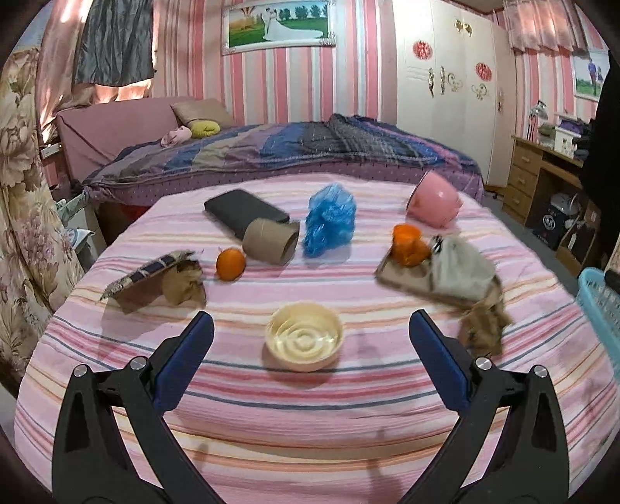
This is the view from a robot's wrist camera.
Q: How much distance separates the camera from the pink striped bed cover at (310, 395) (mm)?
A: Measured from the camera, the pink striped bed cover at (310, 395) is 142 mm away.
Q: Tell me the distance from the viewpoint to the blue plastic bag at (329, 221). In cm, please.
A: The camera is separated from the blue plastic bag at (329, 221) by 27.6 cm.
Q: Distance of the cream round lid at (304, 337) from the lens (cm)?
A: Measured from the camera, the cream round lid at (304, 337) is 18.4 cm away.
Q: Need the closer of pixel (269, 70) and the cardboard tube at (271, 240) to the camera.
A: The nearer to the camera, of pixel (269, 70) and the cardboard tube at (271, 240), is the cardboard tube at (271, 240).
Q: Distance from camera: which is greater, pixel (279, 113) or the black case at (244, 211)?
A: Of pixel (279, 113) and the black case at (244, 211), the one with the larger depth is pixel (279, 113).
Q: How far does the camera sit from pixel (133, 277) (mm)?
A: In this image, the depth of pixel (133, 277) is roughly 170 mm.
